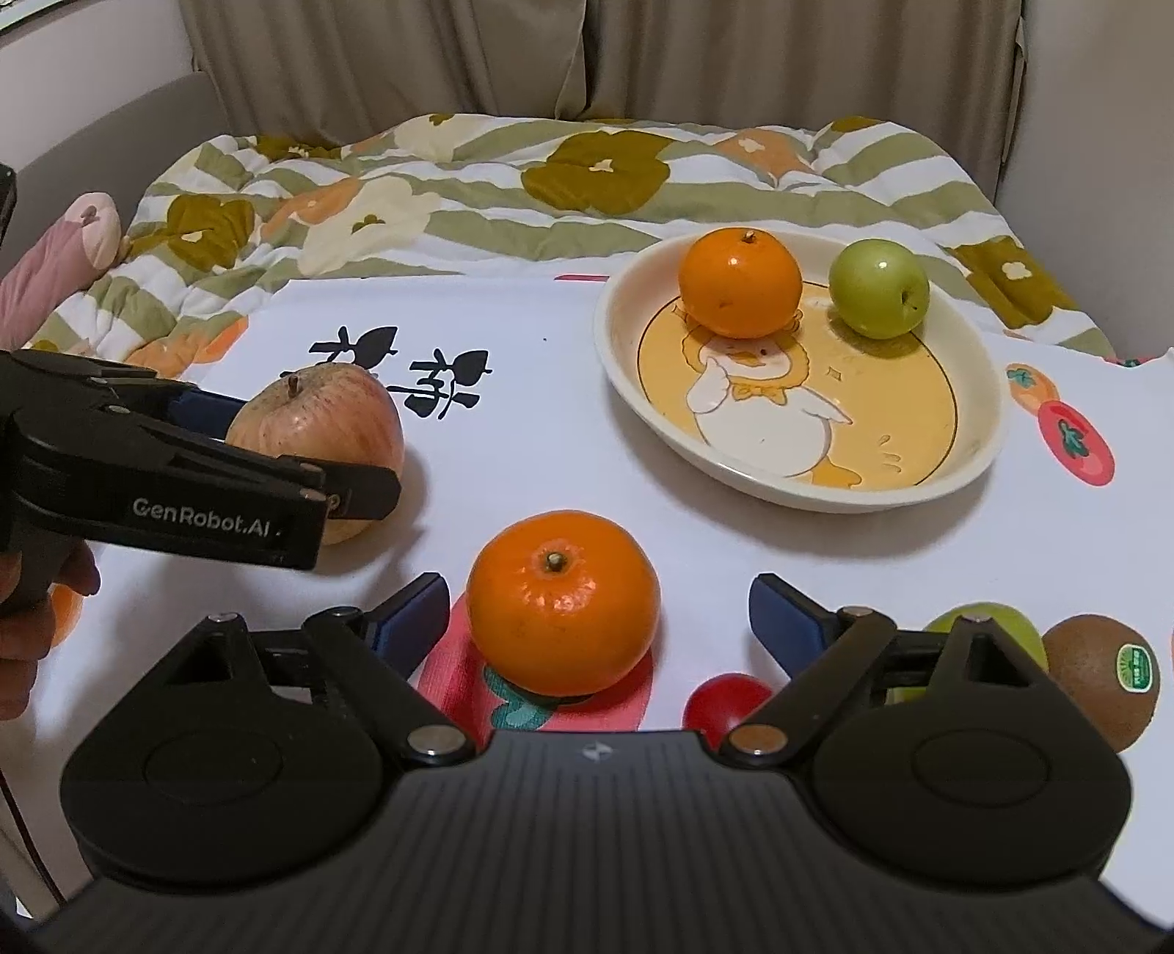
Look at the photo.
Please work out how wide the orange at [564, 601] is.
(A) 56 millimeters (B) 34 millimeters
A
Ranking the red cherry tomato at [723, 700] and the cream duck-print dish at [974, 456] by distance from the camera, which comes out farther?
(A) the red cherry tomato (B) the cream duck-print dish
B
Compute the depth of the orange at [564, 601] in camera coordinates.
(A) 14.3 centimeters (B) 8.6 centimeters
A
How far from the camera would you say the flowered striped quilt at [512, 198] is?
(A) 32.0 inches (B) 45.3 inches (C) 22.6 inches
A
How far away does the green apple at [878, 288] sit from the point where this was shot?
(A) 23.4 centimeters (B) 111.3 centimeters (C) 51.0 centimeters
A
